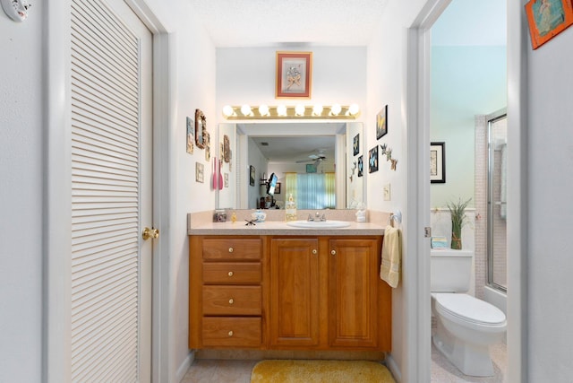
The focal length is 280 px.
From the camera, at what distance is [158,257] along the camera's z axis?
160 cm

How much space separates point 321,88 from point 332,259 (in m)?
1.54

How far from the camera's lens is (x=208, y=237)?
75.6 inches

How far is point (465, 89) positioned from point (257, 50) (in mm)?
1897

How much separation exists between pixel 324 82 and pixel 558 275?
224 centimetres

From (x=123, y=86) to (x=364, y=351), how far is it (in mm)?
2140

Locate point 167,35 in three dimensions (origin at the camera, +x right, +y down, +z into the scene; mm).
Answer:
(-672, -883, 1605)

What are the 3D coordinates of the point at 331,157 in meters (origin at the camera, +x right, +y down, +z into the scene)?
(0.41, -0.31, 2.59)

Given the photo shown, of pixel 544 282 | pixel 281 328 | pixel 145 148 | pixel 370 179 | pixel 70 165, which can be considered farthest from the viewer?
pixel 370 179

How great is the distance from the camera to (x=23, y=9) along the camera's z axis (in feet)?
2.34

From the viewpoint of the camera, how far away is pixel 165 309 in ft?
5.27

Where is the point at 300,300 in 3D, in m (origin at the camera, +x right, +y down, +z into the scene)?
(0.09, 0.73, 1.90)

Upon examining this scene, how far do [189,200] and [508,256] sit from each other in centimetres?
171

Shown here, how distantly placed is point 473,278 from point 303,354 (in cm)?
168

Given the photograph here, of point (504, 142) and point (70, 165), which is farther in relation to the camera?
point (504, 142)

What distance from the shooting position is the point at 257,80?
2.57 m

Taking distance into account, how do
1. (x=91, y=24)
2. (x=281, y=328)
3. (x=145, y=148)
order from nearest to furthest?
(x=91, y=24) → (x=145, y=148) → (x=281, y=328)

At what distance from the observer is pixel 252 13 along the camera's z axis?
6.77 feet

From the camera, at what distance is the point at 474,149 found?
8.39 ft

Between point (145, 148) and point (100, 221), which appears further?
point (145, 148)

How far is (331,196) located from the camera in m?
2.56

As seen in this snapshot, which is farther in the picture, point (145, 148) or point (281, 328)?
point (281, 328)

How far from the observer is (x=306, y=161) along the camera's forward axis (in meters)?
2.59
